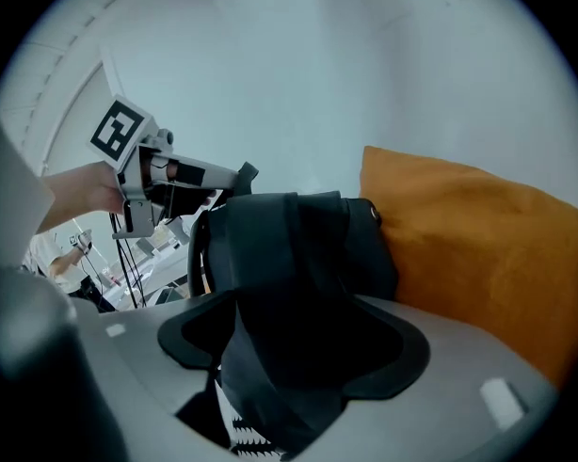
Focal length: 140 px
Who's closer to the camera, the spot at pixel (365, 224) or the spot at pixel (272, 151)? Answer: the spot at pixel (365, 224)
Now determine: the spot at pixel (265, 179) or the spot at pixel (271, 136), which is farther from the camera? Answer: the spot at pixel (265, 179)
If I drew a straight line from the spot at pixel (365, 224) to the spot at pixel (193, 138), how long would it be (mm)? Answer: 1218 mm
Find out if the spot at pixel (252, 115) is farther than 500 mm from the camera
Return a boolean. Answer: true
